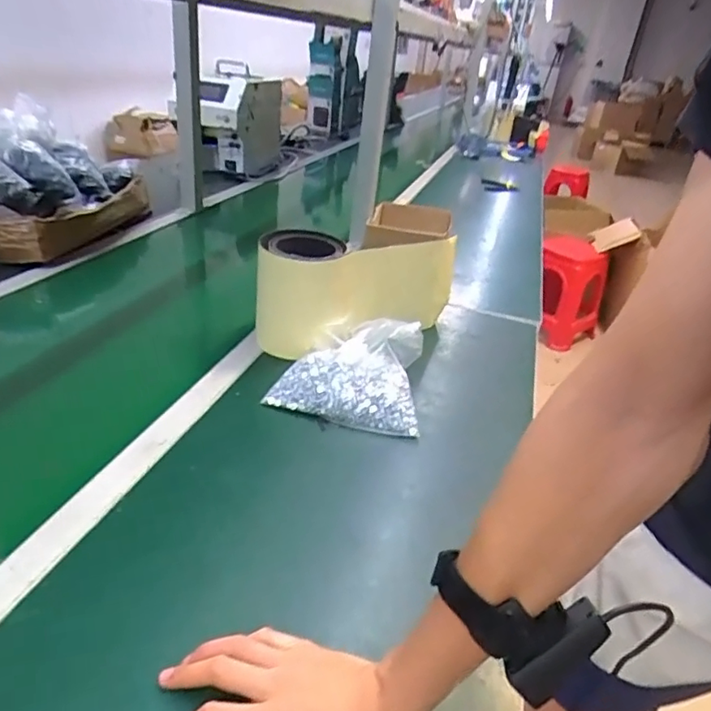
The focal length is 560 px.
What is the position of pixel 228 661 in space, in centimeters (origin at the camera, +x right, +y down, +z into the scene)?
(-9.0, 21.6, 39.5)

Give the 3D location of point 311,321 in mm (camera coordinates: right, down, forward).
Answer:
(-69, -53, 867)

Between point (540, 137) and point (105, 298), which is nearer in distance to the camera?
point (105, 298)

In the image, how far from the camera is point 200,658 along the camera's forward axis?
405 millimetres

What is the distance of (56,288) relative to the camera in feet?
3.382

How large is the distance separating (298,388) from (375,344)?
11.8cm

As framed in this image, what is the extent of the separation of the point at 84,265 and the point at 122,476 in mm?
622

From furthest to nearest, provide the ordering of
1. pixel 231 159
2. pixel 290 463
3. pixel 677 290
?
pixel 231 159 > pixel 290 463 > pixel 677 290

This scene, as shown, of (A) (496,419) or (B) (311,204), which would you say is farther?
(B) (311,204)

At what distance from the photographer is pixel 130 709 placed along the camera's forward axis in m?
0.393

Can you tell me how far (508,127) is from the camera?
2.572m

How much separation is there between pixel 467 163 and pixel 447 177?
0.388 ft

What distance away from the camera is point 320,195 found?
218.3 centimetres

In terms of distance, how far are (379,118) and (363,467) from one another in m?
0.773

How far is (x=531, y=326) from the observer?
0.960 meters

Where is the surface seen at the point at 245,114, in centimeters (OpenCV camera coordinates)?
(-31.1, -68.2, 157.8)

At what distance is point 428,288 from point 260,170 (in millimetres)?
1018

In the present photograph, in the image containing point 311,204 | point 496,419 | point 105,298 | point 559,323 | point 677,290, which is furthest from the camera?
point 559,323

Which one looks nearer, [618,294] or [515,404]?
[515,404]

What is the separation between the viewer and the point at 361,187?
1.266 m

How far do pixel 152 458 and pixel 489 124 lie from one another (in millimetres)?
2313

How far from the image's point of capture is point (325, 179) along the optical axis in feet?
7.201

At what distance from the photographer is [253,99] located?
1.594 meters
